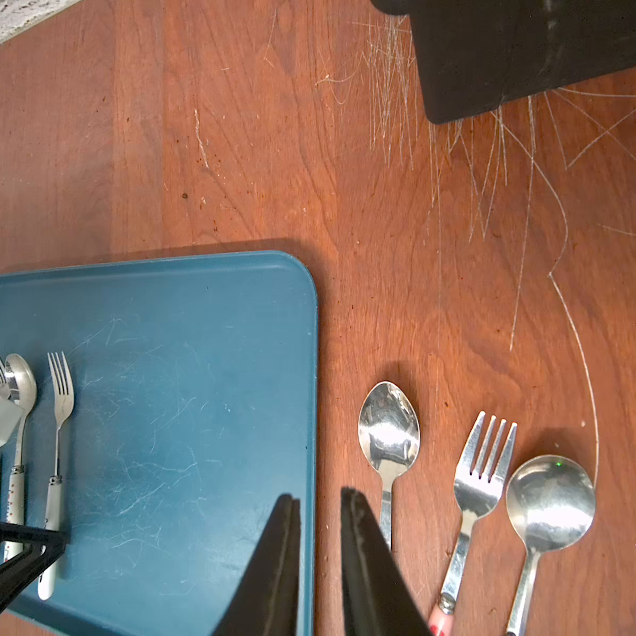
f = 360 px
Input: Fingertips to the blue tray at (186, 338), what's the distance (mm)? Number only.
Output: 205
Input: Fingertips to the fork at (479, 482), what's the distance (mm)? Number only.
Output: 128
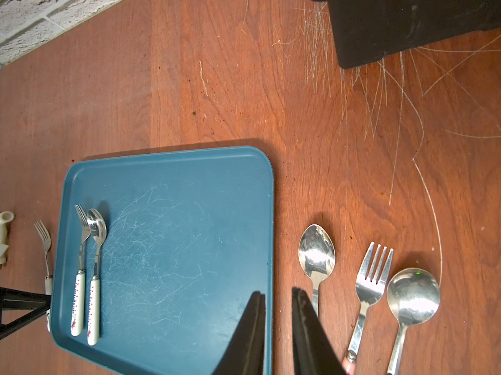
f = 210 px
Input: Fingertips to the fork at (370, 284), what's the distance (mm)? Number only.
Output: 125
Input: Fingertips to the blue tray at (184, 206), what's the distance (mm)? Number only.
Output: 215
